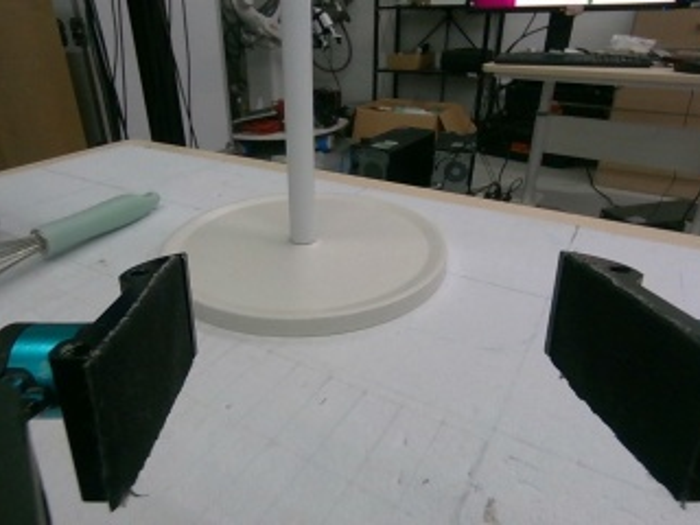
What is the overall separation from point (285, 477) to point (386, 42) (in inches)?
146.60

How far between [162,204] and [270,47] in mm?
3042

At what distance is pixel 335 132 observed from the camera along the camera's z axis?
3.274 m

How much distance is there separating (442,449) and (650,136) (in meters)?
1.852

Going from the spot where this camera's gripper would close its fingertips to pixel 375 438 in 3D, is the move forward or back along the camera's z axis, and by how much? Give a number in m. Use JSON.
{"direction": "forward", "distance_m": 0.093}

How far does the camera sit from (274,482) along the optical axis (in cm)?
18.5

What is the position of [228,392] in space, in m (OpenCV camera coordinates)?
(-0.059, 0.063, 0.228)

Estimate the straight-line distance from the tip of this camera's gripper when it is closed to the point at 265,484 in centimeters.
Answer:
11.3

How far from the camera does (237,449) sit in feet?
0.650

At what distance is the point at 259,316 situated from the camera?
10.50 inches

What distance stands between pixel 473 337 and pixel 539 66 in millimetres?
1380

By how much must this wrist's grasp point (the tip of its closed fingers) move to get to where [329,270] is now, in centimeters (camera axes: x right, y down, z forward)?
(-1.6, -0.1, 20.0)

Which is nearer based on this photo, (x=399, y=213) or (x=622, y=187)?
(x=399, y=213)

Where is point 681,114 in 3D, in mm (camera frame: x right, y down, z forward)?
(1501, -671, 2238)

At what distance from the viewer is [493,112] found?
10.335 ft

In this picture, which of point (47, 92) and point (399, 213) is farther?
point (47, 92)

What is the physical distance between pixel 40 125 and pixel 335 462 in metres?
2.060

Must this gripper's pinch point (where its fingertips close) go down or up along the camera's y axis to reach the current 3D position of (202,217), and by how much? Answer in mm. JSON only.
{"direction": "up", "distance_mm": 44}

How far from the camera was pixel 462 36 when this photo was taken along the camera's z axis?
328.6 cm

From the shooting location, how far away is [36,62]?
5.555 ft

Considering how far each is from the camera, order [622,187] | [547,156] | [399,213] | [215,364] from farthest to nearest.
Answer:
1. [547,156]
2. [622,187]
3. [399,213]
4. [215,364]

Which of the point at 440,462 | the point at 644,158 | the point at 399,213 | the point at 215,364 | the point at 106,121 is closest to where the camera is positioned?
the point at 440,462

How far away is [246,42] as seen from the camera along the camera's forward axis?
3.066 m

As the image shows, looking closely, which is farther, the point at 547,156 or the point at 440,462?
the point at 547,156

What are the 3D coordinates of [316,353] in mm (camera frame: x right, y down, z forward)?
(-19, 49, 255)

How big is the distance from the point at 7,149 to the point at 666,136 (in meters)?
2.343

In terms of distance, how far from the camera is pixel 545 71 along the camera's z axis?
1.389 m
